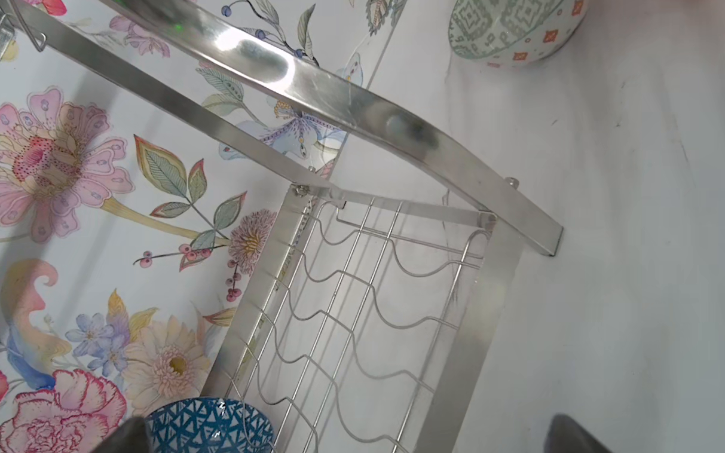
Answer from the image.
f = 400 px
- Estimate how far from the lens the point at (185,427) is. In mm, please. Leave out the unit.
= 372
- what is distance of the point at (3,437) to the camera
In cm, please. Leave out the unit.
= 43.9
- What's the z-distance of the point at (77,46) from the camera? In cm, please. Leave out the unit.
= 31.3
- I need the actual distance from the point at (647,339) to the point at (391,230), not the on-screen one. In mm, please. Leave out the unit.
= 214
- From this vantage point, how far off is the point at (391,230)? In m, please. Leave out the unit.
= 0.383
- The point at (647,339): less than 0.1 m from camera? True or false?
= False
